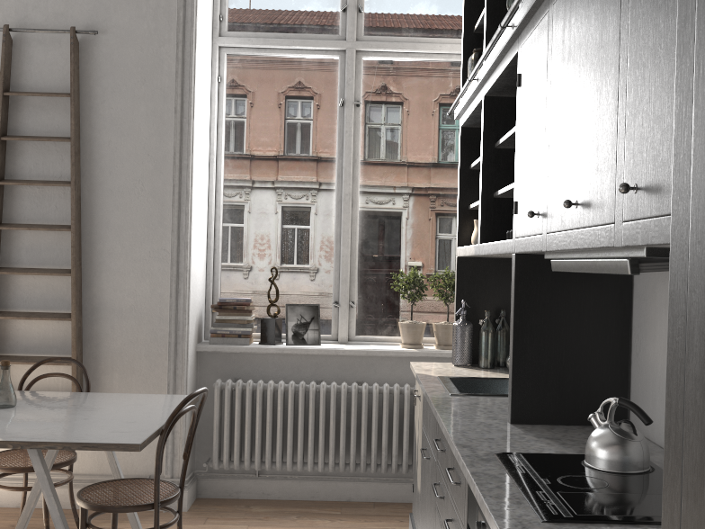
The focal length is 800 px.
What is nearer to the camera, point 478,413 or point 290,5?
point 478,413

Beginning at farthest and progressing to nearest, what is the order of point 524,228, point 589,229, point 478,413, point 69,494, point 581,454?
point 69,494 > point 478,413 > point 524,228 > point 581,454 > point 589,229

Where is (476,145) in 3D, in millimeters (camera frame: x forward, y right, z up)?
(4292, 668, 643)

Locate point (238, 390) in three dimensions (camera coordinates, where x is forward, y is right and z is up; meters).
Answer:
(4.78, -0.68, -0.76)

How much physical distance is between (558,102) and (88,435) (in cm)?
217

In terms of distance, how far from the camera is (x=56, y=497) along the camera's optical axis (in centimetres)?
319

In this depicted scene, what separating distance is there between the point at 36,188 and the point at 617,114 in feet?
12.7

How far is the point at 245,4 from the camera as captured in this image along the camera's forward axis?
520 cm

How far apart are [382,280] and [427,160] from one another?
832 mm

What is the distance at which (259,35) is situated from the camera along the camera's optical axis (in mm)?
5177

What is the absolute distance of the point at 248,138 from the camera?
17.1 feet

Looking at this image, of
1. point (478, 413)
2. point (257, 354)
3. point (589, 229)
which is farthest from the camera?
point (257, 354)

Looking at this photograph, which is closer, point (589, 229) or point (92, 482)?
point (589, 229)

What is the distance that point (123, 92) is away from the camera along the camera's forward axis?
15.4 ft

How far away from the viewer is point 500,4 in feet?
11.5

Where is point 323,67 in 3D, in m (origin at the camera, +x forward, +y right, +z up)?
(5.19, -0.19, 1.28)

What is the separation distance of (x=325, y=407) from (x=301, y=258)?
100 cm

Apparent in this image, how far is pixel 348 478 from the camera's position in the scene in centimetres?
496

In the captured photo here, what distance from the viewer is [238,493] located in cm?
495

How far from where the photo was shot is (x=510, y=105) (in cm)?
349

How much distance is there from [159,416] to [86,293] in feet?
4.71

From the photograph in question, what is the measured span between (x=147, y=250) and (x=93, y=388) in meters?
0.86

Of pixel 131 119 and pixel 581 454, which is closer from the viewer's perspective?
pixel 581 454
